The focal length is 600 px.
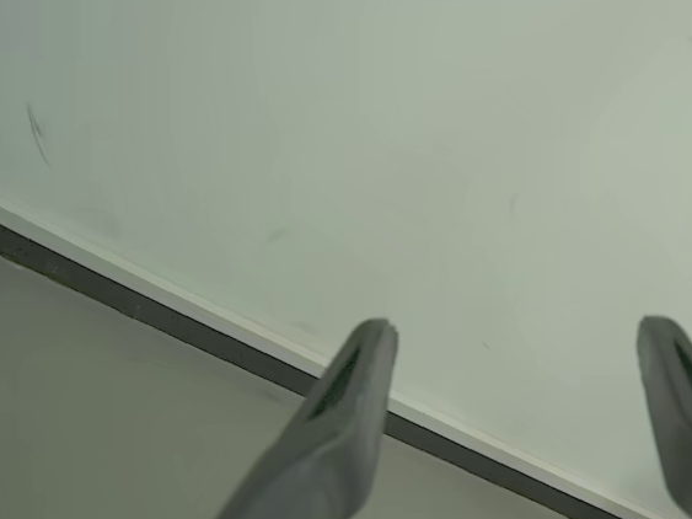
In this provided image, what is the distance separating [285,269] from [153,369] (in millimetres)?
192

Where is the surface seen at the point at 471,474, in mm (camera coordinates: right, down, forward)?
(170, 300, 806)

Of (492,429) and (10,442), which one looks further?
(492,429)

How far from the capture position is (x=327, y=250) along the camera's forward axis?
2.310 feet

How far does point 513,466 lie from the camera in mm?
775

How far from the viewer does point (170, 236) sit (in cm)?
74.1

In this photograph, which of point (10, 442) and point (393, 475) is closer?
point (10, 442)

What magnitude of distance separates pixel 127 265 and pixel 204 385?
16.5cm

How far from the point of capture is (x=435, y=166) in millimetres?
628

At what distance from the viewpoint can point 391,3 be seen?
1.868 ft

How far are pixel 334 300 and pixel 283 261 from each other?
0.243 ft

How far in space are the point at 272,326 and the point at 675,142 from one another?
20.12 inches

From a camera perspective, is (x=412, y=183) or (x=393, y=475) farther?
(x=393, y=475)

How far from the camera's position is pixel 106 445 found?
2.175ft

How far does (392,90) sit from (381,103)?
1.8cm

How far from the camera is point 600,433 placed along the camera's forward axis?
0.74 meters

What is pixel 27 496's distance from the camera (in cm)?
59.8

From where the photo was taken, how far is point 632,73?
53.7cm

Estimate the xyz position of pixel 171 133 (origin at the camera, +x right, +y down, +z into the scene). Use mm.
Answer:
(-173, -129, 682)

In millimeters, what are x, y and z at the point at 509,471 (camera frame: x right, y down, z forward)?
(221, 295, 789)

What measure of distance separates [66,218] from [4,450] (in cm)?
26.1
